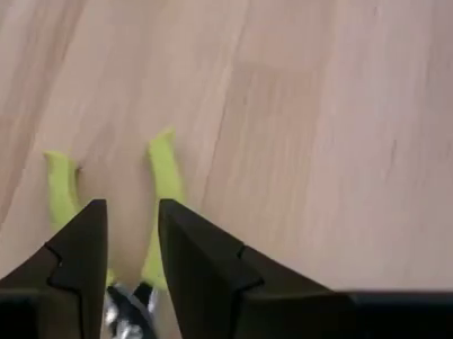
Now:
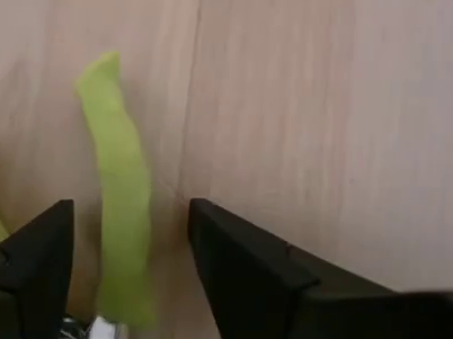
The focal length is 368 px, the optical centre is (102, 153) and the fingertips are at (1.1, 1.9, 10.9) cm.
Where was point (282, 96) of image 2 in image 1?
[267, 167]
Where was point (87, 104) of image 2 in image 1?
[153, 156]
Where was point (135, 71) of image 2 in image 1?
[182, 141]
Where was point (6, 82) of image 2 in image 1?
[99, 135]
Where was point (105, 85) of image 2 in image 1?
[164, 146]
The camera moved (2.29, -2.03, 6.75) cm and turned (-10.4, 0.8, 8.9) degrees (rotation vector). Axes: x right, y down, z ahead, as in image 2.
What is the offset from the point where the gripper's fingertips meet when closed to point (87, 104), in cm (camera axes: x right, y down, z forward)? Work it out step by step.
Same point in image 1: (153, 156)
Lens distortion: small
Without the rotation = (153, 156) rotated by (10.4, -0.8, -8.9) degrees = (143, 81)
Disparity in x = 143 - 87 = 56 px
Pixels from centre = 143 - 102 = 41 px
Depth = (focal length * move right - pixels from centre * move ahead) / disparity = (368 * 2.29 - 41 * 6.75) / 56 = (842.72 - 276.75) / 56 = 565.97 / 56 = 10.1 cm
Right of the camera = (x - centre x) * depth / focal length = (87 - 102) * 10.1 / 368 = -0.4 cm
Down from the camera = (y - centre y) * depth / focal length = (104 - 153) * 10.1 / 368 = -1.3 cm
From the fingertips = (right, down, depth) - fingertips = (-0.4, -1.3, 10.1) - (1.1, 1.9, 10.9) = (-1.5, -3.2, -0.8) cm
Would the fingertips close on that exact spot? no
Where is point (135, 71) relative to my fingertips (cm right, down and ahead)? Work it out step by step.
Same point in image 1: (182, 141)
Lens distortion: small
Without the rotation = (182, 141) rotated by (10.4, -0.8, -8.9) degrees = (170, 61)
Disparity in x = 170 - 135 = 35 px
Pixels from centre = 170 - 102 = 68 px
Depth = (focal length * move right - pixels from centre * move ahead) / disparity = (368 * 2.29 - 68 * 6.75) / 35 = (842.72 - 459) / 35 = 383.72 / 35 = 11.0 cm
Right of the camera = (x - centre x) * depth / focal length = (135 - 102) * 11.0 / 368 = 1.0 cm
Down from the camera = (y - centre y) * depth / focal length = (71 - 153) * 11.0 / 368 = -2.5 cm
From the fingertips = (right, down, depth) - fingertips = (1.0, -2.5, 11.0) - (1.1, 1.9, 10.9) = (-0.1, -4.4, 0.1) cm
Would the fingertips close on that exact spot? no
